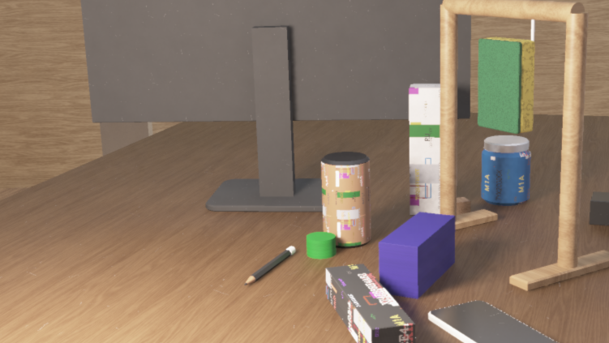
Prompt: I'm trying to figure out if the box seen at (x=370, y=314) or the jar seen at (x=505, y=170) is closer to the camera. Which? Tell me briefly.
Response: It looks like the box is nearer.

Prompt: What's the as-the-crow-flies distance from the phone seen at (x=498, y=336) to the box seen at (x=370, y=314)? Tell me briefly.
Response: Looks like 0.13 metres.

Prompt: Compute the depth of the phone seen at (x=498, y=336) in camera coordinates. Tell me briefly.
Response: About 0.94 metres from the camera.

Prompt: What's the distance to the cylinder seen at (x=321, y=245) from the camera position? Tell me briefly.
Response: About 1.21 metres from the camera.

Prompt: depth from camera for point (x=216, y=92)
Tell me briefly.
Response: Looks like 1.48 metres.

